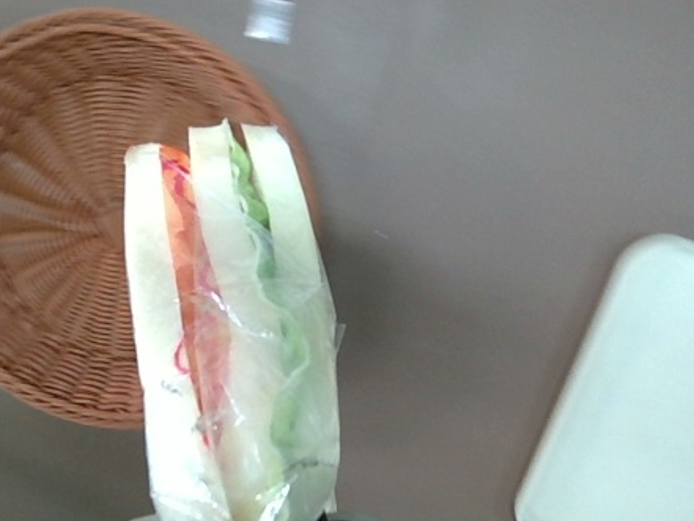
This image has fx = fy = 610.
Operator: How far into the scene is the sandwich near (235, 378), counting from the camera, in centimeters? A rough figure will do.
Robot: 13 centimeters
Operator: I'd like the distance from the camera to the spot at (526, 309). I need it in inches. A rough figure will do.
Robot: 19 inches
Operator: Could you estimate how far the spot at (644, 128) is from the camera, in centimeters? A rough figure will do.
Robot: 45 centimeters
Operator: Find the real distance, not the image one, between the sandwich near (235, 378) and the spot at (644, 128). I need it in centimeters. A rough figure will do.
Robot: 42 centimeters
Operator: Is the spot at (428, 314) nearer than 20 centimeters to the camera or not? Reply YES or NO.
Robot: NO
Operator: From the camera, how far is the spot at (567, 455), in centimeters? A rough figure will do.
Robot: 50 centimeters
